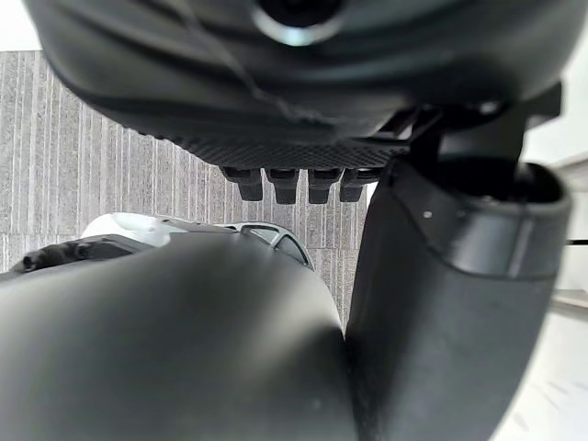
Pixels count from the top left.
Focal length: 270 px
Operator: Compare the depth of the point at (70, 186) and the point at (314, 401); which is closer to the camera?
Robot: Weighing the point at (70, 186) against the point at (314, 401) for camera distance, the nearer is the point at (314, 401).
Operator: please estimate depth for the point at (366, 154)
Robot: Looking through the camera, the point at (366, 154) is about 7.2 cm away.
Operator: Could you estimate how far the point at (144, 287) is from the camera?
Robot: From where the picture was taken, the point at (144, 287) is about 7.3 cm away.
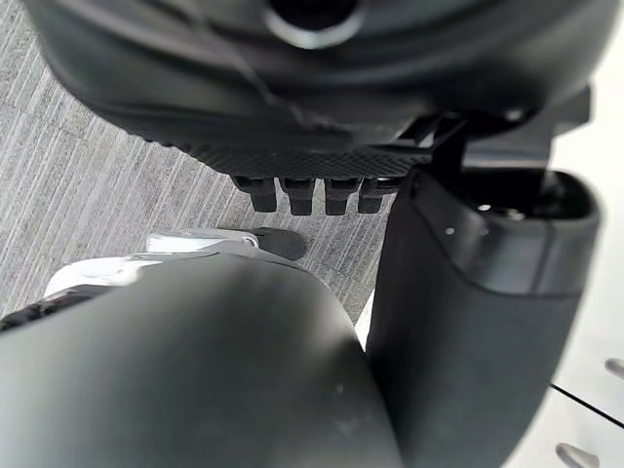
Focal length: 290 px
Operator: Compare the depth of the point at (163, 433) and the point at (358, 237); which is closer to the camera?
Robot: Weighing the point at (163, 433) against the point at (358, 237) for camera distance, the nearer is the point at (163, 433).
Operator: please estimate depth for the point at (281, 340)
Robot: Looking through the camera, the point at (281, 340) is about 6.8 cm away.
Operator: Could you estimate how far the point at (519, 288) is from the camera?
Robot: From where the picture was taken, the point at (519, 288) is about 4.2 cm away.
